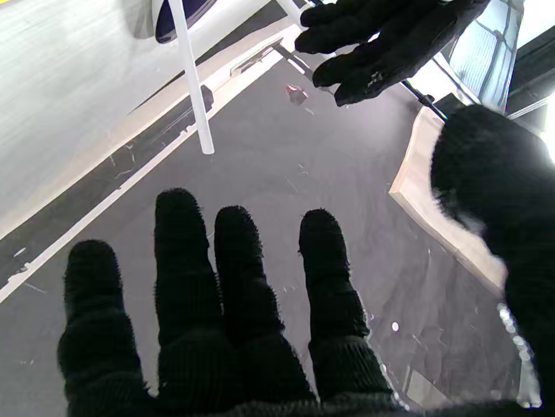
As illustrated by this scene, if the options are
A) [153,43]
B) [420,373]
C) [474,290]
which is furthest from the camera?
[474,290]

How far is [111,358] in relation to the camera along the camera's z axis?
0.09 meters

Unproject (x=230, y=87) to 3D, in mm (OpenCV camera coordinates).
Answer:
(-104, -268, 704)

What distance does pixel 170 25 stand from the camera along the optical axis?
15.69 inches

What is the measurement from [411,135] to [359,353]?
3.244 feet

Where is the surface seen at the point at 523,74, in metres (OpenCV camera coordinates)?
(2.692, -1.465, 3.437)

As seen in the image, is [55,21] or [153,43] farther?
[153,43]

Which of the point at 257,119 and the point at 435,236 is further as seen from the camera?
the point at 435,236

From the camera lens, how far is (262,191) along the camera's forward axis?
64.7cm

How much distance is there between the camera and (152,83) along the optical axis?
20.98 inches

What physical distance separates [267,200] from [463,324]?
0.58 m

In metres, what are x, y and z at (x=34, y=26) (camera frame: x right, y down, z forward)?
(-0.188, -0.140, 0.240)

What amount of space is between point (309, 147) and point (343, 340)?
2.215ft

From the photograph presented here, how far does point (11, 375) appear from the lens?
1.335 feet

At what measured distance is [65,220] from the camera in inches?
18.46

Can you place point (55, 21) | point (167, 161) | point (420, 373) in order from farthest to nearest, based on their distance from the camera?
1. point (420, 373)
2. point (167, 161)
3. point (55, 21)

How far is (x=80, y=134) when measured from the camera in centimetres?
43.4

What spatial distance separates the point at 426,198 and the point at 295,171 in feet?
1.38

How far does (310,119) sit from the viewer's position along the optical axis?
0.79 meters

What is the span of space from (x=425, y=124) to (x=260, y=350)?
1.10 meters

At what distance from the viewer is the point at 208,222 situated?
22.68 inches

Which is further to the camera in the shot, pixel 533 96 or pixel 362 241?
pixel 533 96

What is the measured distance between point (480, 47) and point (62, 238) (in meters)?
2.08
